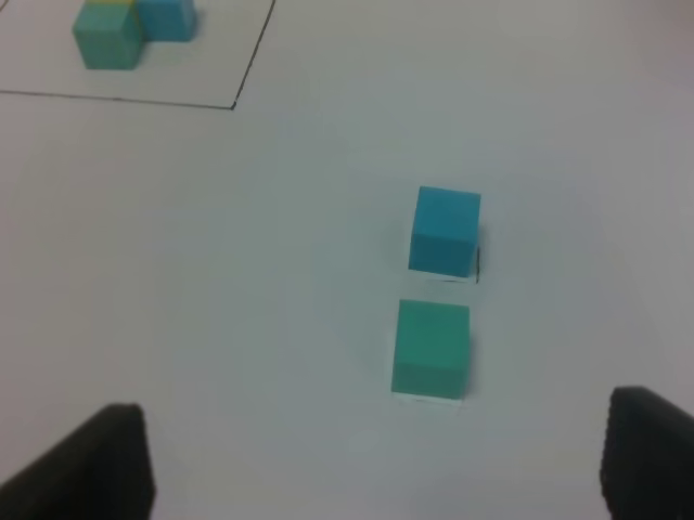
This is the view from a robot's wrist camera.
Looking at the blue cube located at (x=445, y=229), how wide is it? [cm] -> It measures about 4.1 cm.
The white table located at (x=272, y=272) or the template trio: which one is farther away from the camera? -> It's the template trio.
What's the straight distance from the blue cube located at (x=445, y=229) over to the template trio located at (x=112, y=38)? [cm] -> About 33.1 cm.
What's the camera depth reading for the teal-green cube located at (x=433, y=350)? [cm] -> Looks like 36.0 cm.
